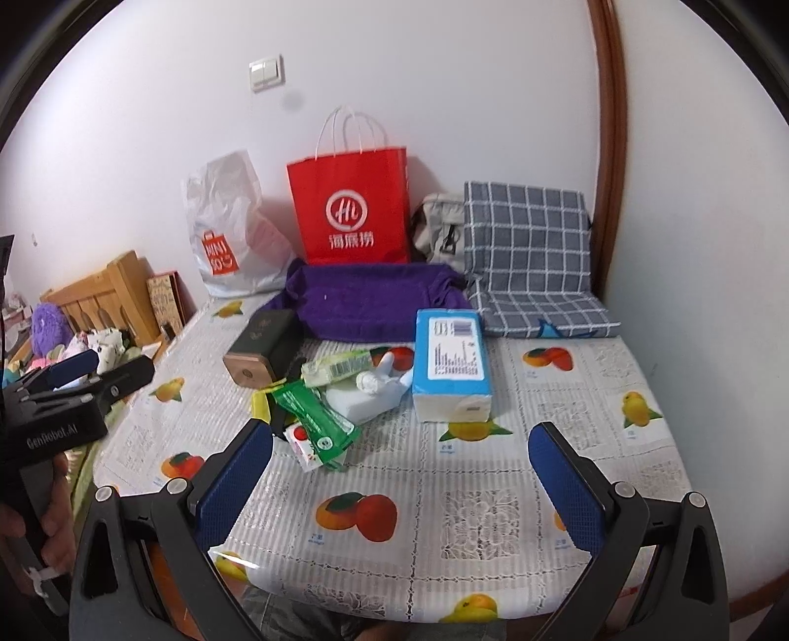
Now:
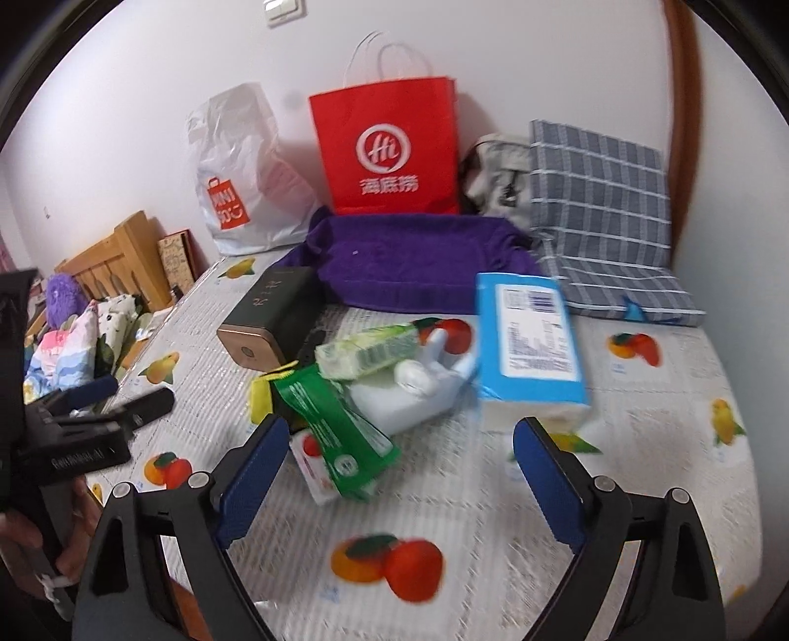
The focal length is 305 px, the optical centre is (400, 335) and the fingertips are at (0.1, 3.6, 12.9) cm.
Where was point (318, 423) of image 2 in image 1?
[305, 417]
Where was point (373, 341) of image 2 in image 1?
[340, 359]
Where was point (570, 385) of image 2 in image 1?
[478, 383]
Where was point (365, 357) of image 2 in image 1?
[335, 369]
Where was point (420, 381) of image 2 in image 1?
[372, 384]
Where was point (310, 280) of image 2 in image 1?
[293, 320]
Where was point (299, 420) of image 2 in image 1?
[290, 417]
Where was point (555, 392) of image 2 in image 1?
[468, 388]
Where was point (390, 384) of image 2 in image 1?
[352, 388]
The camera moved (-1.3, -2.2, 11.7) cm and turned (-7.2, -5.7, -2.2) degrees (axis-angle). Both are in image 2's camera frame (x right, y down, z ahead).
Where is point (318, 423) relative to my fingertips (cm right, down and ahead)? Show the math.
In image 1: (305, 417)
Lens distortion: small
Corrected for the turn = (305, 417) rotated by (7.2, 5.7, 2.2) degrees = (337, 373)
Disparity in y = 373 - 423 = -50 px
Pixels from centre = 373 - 335 = 38 px
Depth = (focal length * move down - pixels from centre * move ahead) / disparity = (305 * (-2.2) - 38 * 11.7) / (-50) = (-671 - 444.6) / (-50) = -1115.6 / (-50) = 22.3 cm
Right of the camera: about -6.4 cm
Down from the camera: about 6.8 cm
Offset = (right, down, depth) - fingertips = (-6.4, 6.8, 22.3) - (0.1, 3.6, 12.9) = (-6.5, 3.2, 9.4) cm
Is that point where the fingertips would close? no
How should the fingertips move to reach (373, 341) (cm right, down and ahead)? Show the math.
In image 1: (340, 359)
Lens distortion: small
Corrected for the turn = (340, 359) rotated by (7.2, 5.7, 2.2) degrees = (371, 319)
Disparity in y = 319 - 341 = -22 px
Pixels from centre = 319 - 335 = -16 px
Depth = (focal length * move down - pixels from centre * move ahead) / disparity = (305 * (-2.2) - (-16) * 11.7) / (-22) = (-671 - (-187.2)) / (-22) = -483.8 / (-22) = 22.0 cm
Right of the camera = (x - centre x) * depth / focal length = (373 - 400) * 22.0 / 305 = -1.9 cm
Down from the camera = (y - centre y) * depth / focal length = (341 - 335) * 22.0 / 305 = 0.4 cm
Offset = (right, down, depth) - fingertips = (-1.9, 0.4, 22.0) - (0.1, 3.6, 12.9) = (-2.0, -3.2, 9.1) cm
Is that point where the fingertips would close? no
